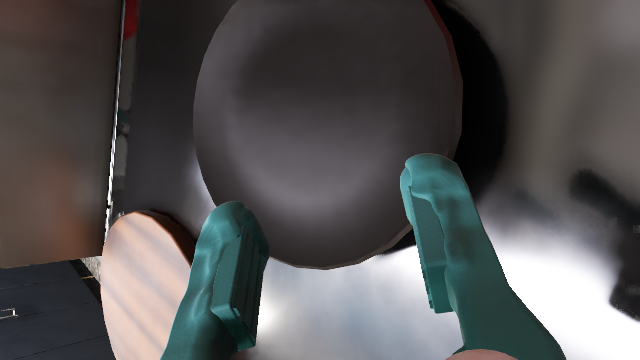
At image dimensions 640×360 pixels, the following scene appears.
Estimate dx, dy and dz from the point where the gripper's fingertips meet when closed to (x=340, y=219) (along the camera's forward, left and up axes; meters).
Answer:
(0.119, -0.009, -0.014)

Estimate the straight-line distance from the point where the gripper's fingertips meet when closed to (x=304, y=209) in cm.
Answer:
14.3

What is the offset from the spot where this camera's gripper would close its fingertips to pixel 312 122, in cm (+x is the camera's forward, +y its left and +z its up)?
(13.6, 0.8, 4.6)

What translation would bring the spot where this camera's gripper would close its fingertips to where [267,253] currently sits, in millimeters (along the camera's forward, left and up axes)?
(2, 20, -13)

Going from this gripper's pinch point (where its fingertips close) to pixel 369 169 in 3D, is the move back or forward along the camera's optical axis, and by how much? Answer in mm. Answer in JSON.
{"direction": "forward", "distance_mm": 104}

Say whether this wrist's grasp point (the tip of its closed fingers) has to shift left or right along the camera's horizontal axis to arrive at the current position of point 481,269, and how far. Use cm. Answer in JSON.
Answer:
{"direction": "right", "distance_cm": 2.8}

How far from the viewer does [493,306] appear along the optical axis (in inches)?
2.82

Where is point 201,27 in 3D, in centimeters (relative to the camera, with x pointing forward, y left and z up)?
(38.1, 11.3, 14.5)

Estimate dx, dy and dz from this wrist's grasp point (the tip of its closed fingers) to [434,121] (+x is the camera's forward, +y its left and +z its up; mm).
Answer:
(72, -52, 38)

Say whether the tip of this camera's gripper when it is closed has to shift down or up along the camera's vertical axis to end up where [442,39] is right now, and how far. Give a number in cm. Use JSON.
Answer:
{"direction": "up", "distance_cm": 7.2}

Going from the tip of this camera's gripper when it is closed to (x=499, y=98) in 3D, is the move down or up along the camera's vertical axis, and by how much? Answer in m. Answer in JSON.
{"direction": "up", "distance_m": 0.048}

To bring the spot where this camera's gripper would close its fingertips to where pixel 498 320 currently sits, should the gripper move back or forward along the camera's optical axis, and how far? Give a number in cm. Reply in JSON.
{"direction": "back", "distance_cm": 5.3}

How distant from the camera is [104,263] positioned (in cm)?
52.9

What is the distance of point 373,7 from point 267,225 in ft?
0.518

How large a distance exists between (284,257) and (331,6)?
0.159m

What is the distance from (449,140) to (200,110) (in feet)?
0.739

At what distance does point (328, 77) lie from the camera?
249 millimetres

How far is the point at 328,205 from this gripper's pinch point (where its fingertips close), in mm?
127

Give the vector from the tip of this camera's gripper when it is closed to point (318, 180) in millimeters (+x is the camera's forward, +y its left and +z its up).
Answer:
(133, 4, 9)

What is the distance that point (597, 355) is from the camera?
0.533 ft
